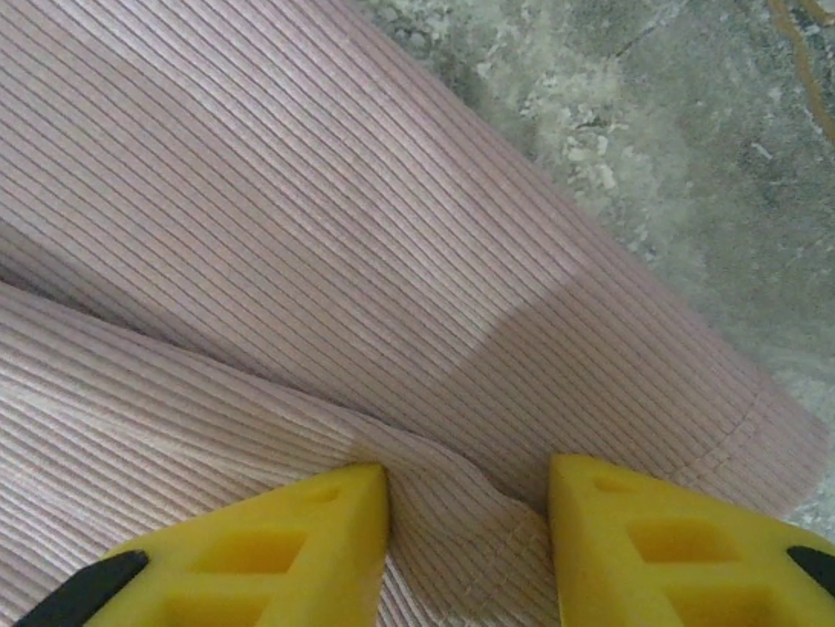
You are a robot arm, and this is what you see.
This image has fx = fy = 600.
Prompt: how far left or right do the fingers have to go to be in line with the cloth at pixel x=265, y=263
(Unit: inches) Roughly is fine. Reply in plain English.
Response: It comes to 1 inch left.

